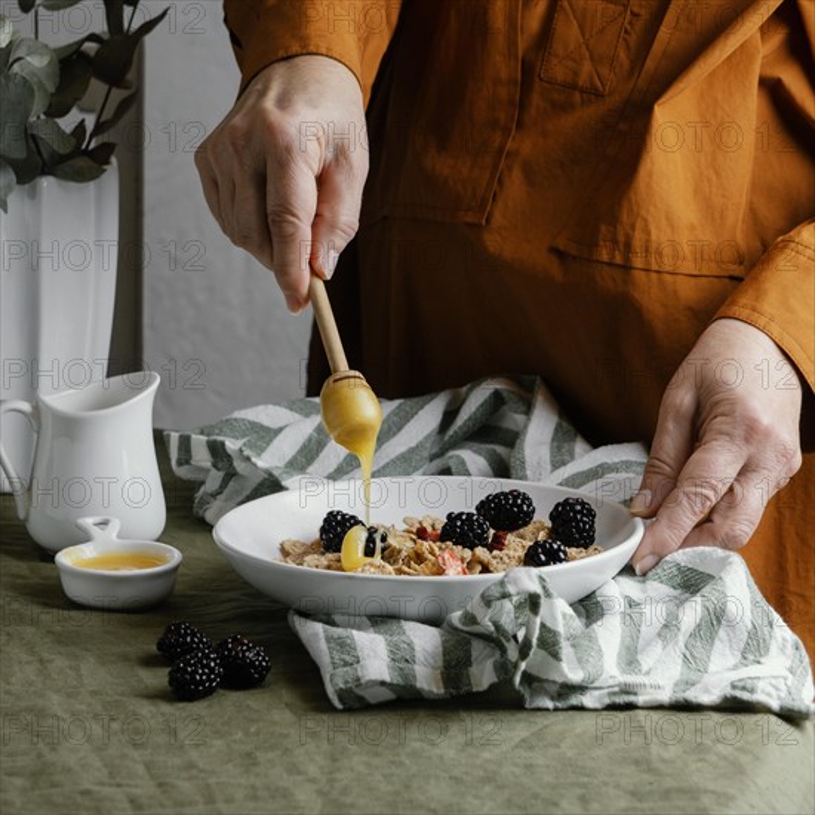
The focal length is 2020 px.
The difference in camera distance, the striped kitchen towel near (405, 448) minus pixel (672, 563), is 210 millimeters.
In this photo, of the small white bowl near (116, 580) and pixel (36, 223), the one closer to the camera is the small white bowl near (116, 580).
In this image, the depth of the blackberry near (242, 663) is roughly 909 millimeters.
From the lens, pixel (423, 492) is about 1133 millimeters away.
